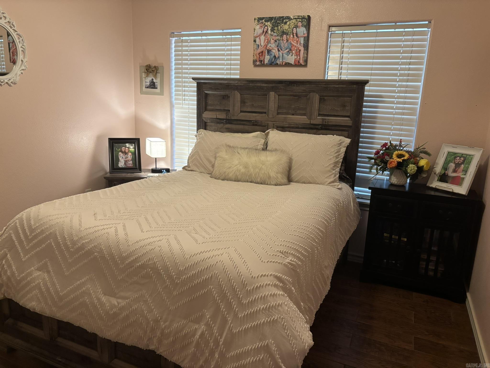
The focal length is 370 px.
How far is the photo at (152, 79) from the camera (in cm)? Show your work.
Edge pixels: (150, 64), (150, 95)
Actual span ≈ 33.3 cm
Apparent span = 95 − 64 = 31 px
Distance from the camera = focal length × actual span / apparent span = 370 × 33.3 / 31 = 397.5 cm
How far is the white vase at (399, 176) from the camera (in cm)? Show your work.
Edge pixels: (388, 178), (407, 178)
Actual span ≈ 15.4 cm
Apparent span = 407 − 388 = 19 px
Distance from the camera = focal length × actual span / apparent span = 370 × 15.4 / 19 = 299.9 cm
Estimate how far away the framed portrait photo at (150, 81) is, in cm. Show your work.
Edge pixels: (150, 64), (150, 95)
Actual span ≈ 33.3 cm
Apparent span = 95 − 64 = 31 px
Distance from the camera = focal length × actual span / apparent span = 370 × 33.3 / 31 = 397.5 cm
